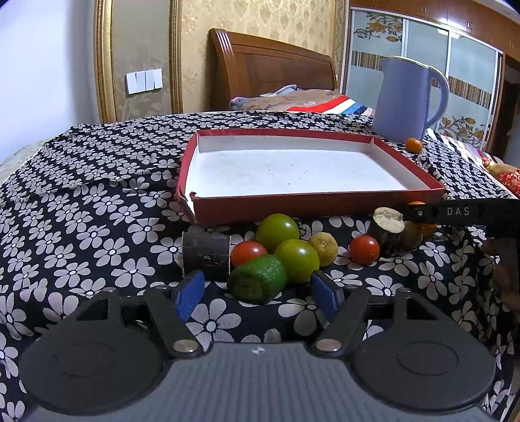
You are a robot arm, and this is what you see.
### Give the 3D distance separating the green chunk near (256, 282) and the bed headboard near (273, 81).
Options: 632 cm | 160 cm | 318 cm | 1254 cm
160 cm

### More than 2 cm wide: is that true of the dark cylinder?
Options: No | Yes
Yes

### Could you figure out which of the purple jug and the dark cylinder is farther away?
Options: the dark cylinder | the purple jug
the purple jug

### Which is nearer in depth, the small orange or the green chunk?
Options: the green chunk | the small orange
the green chunk

